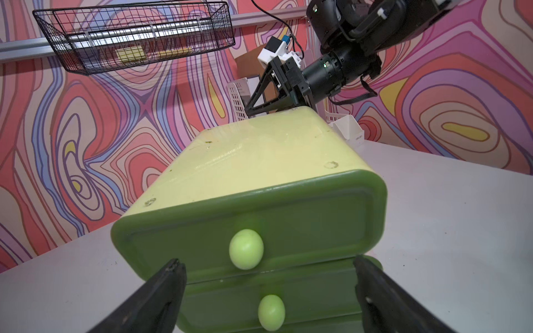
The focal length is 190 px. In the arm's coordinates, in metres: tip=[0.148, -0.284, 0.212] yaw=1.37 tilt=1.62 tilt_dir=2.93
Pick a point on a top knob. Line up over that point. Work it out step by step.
Top knob: pixel (245, 249)
Going straight down, the gripper lands: below the image
Gap right in the image ≈ -0.016 m
Gap up in the image ≈ 0.022 m
Image right, in the arm's axes = (cos(yaw), sin(yaw)) = (cos(1.37), sin(1.37)) = (0.199, 0.980)
Image up, in the arm's axes = (-sin(yaw), cos(yaw)) = (-0.980, 0.199)
Move = gap right × image right + gap up × image up = -0.016 × (0.199, 0.980) + 0.022 × (-0.980, 0.199) = (-0.025, -0.011) m
Target = tip + move = (0.148, -0.284) + (-0.025, -0.011) = (0.123, -0.295) m
Length of the move = √((-0.025)² + (-0.011)²) = 0.027 m
Lined up already (within 0.02 m)? 0.027 ≥ 0.02, so no
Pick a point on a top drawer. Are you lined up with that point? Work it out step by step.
Top drawer: pixel (317, 225)
Going straight down, the gripper lands: below the image
Gap right in the image ≈ 0.033 m
Gap up in the image ≈ 0.034 m
Image right, in the arm's axes = (cos(yaw), sin(yaw)) = (cos(1.37), sin(1.37)) = (0.199, 0.980)
Image up, in the arm's axes = (-sin(yaw), cos(yaw)) = (-0.980, 0.199)
Move = gap right × image right + gap up × image up = 0.033 × (0.199, 0.980) + 0.034 × (-0.980, 0.199) = (-0.027, 0.039) m
Target = tip + move = (0.148, -0.284) + (-0.027, 0.039) = (0.121, -0.245) m
Length of the move = √((-0.027)² + 0.039²) = 0.047 m
Lined up (within 0.02 m)? 0.047 ≥ 0.02, so no
